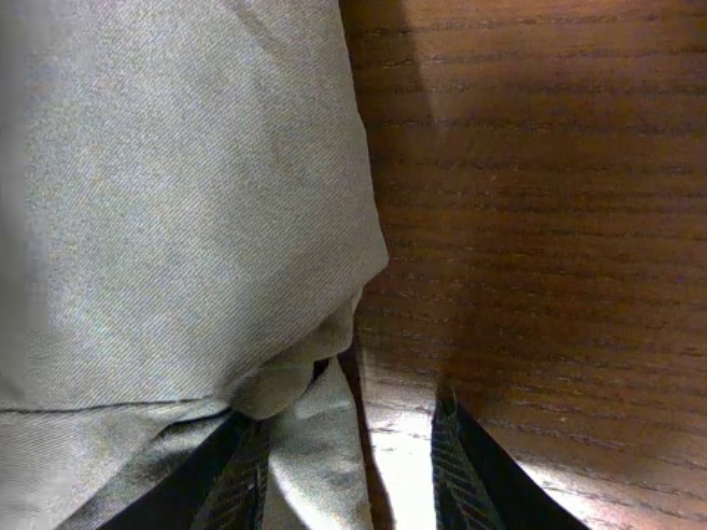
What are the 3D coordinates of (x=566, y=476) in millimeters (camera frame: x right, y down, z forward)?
(42, 41, 93)

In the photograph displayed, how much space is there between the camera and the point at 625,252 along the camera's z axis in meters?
0.082

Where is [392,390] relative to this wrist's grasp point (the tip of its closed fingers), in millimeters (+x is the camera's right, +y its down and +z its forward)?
(9, -8, 6)

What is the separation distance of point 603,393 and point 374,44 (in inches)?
3.04

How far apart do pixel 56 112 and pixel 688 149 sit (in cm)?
11.2

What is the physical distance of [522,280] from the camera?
88mm

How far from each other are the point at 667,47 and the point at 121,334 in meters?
0.111

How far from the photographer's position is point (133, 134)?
89mm

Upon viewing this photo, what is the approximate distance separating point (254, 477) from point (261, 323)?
0.027 meters

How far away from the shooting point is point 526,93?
8.2 cm

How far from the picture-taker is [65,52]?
0.087 meters

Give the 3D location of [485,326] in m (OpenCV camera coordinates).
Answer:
(0.025, 0.012, 0.092)

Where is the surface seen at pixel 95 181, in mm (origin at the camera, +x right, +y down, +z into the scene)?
(-50, -16, 93)

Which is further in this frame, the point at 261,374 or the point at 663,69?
the point at 261,374

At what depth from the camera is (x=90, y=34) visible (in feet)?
0.281

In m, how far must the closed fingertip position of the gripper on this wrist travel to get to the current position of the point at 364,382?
0.013

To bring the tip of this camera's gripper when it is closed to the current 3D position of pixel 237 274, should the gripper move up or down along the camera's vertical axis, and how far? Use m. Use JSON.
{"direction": "up", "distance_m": 0.033}

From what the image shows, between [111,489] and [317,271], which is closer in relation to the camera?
[317,271]

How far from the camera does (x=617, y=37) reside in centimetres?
7.7

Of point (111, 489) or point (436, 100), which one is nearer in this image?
point (436, 100)

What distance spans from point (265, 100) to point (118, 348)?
2.33 inches

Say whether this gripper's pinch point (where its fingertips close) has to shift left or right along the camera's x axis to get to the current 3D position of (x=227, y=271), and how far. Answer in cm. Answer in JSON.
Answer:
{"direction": "left", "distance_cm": 2.3}

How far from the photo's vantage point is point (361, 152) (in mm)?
86

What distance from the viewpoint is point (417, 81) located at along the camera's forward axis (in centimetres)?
8.8

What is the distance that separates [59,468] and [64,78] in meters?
0.086
